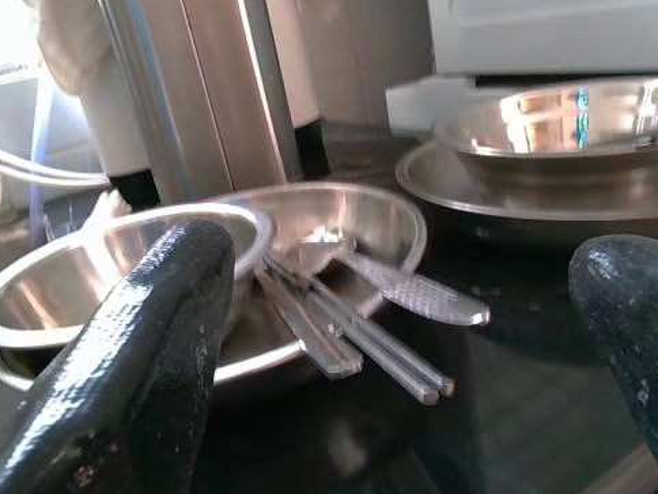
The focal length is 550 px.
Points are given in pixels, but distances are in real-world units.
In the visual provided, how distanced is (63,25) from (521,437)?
415mm

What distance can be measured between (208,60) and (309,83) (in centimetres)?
17.8

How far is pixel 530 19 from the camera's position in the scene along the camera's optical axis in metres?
0.457

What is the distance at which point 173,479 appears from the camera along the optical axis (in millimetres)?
71

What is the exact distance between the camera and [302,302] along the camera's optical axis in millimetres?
189

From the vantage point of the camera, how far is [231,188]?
1.258 ft

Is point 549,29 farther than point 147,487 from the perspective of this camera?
Yes

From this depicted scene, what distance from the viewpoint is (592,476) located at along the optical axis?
0.138m

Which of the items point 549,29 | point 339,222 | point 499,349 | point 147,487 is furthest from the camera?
point 549,29

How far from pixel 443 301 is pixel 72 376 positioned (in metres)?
0.127

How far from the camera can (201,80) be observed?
35.9 centimetres

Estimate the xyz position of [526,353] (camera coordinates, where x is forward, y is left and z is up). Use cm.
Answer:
(18.5, -6.6, -3.5)

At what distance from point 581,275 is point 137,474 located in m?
0.076

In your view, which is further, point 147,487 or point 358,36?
point 358,36

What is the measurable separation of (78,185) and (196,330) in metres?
0.458

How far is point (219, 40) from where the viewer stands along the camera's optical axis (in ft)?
1.165

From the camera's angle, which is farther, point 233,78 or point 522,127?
point 233,78

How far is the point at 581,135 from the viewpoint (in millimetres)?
294

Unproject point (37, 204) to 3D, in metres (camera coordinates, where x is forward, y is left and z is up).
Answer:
(0.496, 0.265, 0.039)

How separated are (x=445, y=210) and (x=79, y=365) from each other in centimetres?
22.3

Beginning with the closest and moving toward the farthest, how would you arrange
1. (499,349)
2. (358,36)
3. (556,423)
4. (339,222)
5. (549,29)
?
(556,423) → (499,349) → (339,222) → (549,29) → (358,36)

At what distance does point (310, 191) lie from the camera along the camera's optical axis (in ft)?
0.985

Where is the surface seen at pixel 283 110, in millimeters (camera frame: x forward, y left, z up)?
(393, 33, 98)
